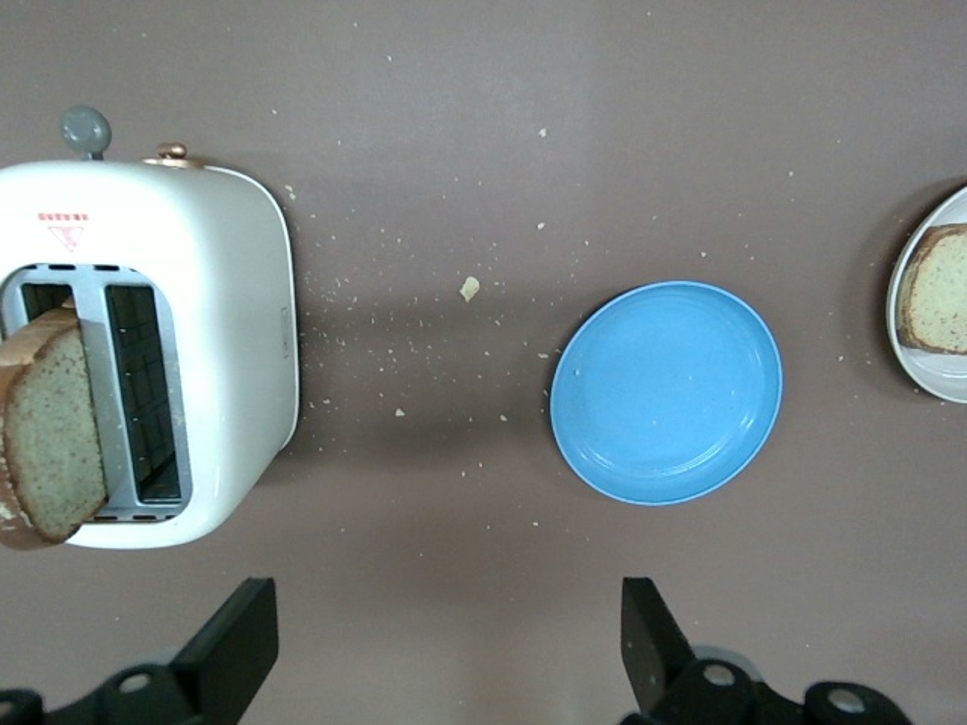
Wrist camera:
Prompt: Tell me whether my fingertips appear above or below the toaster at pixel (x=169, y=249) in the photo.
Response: The fingertips appear below the toaster at pixel (x=169, y=249) in the photo.

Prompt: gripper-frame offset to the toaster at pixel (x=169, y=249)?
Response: Move the gripper 154 mm left, 111 mm up and 145 mm forward.

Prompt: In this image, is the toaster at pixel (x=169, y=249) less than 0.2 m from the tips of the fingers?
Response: No

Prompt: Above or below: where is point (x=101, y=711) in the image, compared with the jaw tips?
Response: Point (x=101, y=711) appears below the jaw tips in the image.

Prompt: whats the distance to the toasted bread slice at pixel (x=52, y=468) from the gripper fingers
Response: Looks like 241 mm.

